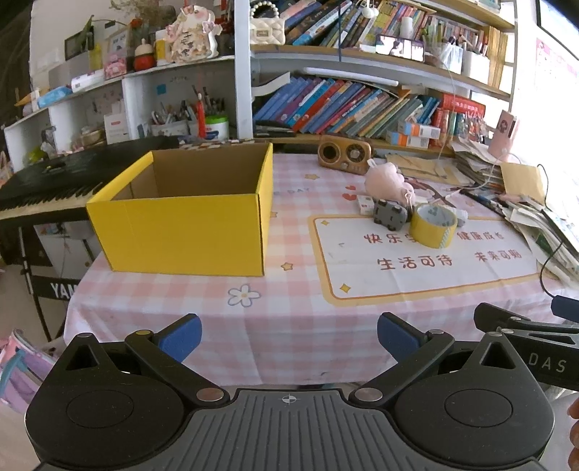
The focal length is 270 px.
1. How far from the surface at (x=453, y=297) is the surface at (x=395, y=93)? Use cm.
74.2
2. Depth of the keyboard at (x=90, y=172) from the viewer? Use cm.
61.0
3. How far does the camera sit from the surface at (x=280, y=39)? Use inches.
22.8
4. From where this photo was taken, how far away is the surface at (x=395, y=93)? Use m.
0.749
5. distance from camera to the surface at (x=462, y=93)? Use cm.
85.8
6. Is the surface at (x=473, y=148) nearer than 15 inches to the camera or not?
No.
